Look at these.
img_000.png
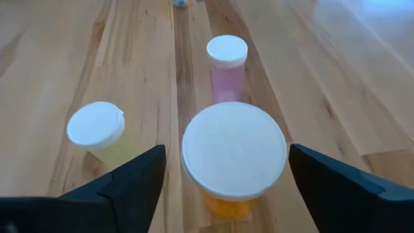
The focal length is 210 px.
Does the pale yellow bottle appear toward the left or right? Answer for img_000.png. Left
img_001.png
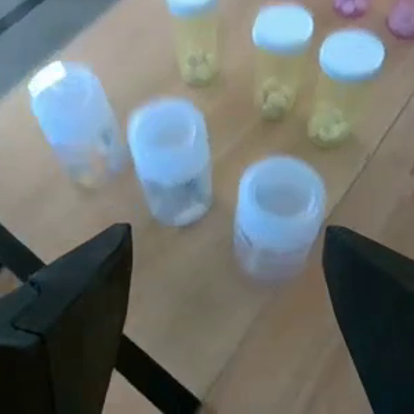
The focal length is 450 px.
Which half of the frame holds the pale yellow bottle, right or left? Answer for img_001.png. Right
